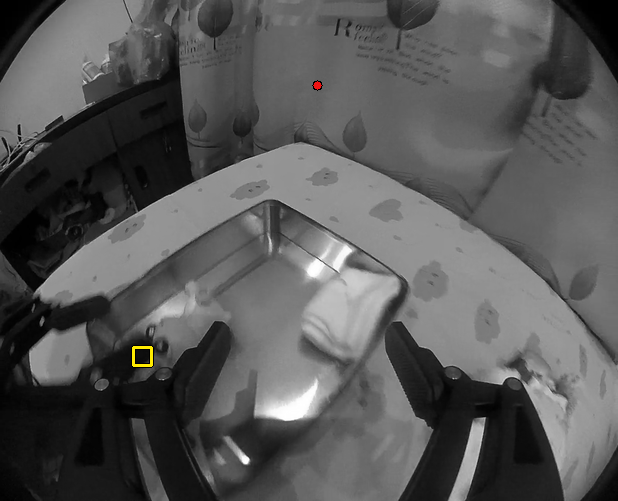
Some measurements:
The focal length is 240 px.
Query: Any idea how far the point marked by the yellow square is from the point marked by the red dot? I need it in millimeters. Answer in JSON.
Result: {"estimate_mm": 493}
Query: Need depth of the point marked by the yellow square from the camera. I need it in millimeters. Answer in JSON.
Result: {"estimate_mm": 107}
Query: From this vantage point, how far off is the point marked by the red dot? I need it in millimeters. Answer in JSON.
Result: {"estimate_mm": 387}
